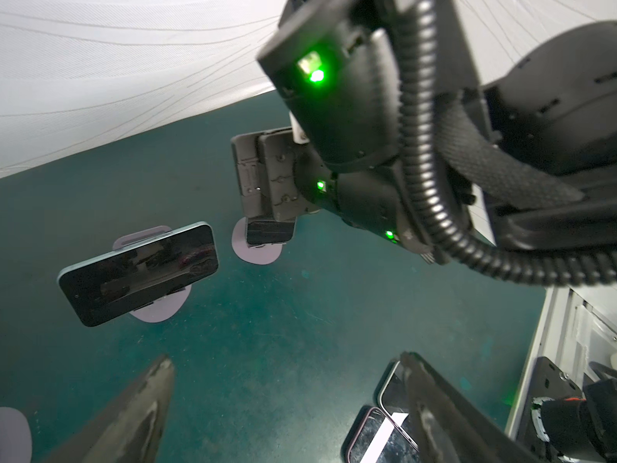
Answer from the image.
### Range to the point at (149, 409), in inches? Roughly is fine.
Estimated at 3 in.

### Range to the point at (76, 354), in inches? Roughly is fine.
Estimated at 11 in.

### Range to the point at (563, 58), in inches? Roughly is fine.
Estimated at 4 in.

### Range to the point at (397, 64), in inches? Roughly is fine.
Estimated at 3 in.

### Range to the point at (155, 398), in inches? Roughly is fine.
Estimated at 3 in.

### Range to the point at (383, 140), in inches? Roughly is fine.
Estimated at 4 in.

